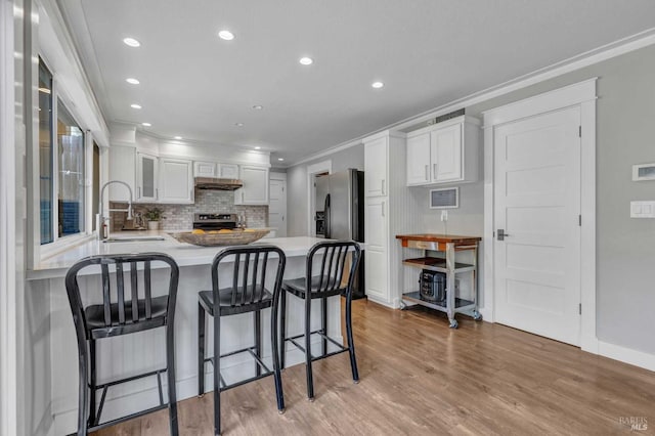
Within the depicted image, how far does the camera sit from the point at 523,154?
304 cm

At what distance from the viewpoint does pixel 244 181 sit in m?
5.95

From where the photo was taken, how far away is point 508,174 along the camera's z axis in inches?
125

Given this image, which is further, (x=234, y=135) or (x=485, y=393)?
(x=234, y=135)

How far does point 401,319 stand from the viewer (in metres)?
3.45

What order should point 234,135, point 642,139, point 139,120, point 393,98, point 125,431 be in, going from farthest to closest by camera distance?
point 234,135, point 139,120, point 393,98, point 642,139, point 125,431

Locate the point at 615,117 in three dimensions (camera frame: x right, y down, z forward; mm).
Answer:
(2267, -793, 2457)

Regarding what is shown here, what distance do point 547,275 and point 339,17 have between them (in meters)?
2.83

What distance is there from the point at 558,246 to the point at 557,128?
106 cm

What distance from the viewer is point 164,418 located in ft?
5.82

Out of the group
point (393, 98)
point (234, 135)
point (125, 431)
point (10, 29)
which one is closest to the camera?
point (10, 29)

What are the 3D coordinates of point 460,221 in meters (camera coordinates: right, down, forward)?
(1.56, 0.04, 3.68)

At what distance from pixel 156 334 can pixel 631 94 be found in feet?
12.3

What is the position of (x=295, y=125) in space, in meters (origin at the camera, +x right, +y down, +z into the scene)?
(-0.46, -1.33, 4.50)

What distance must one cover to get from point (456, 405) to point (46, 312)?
2.29 meters

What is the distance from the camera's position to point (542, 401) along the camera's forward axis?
190 centimetres

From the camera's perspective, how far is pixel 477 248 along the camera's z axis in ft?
11.3

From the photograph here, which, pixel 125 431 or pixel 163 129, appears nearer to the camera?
pixel 125 431

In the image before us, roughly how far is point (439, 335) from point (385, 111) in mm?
2646

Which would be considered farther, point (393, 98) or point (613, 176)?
point (393, 98)

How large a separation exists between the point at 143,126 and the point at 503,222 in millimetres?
4893

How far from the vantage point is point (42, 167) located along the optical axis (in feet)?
6.29

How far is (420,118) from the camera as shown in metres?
4.07
